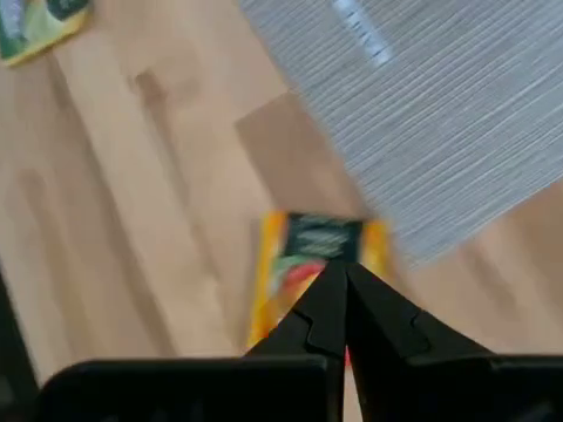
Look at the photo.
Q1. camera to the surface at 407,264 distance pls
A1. About 0.189 m.

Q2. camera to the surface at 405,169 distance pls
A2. About 0.194 m.

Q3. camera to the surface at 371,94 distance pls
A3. About 0.203 m.

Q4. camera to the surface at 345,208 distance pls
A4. About 0.202 m.

